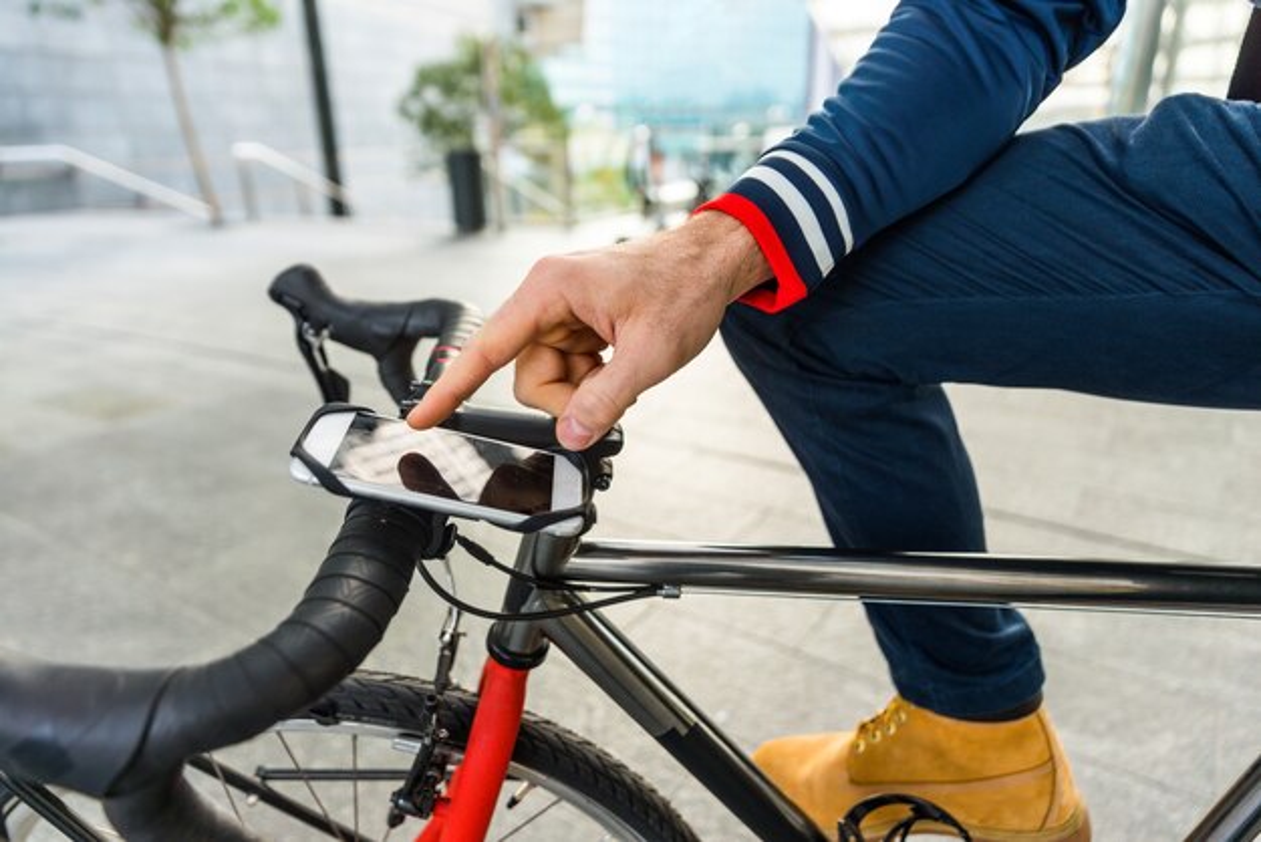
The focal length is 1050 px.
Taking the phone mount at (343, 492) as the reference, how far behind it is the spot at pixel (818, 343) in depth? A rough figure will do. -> Roughly 16 cm.
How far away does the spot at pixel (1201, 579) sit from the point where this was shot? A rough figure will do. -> Roughly 56 cm.
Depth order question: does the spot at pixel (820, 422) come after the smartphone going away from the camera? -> Yep.
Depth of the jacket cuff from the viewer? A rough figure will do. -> Roughly 54 cm.
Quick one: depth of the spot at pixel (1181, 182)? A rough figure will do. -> Roughly 54 cm.
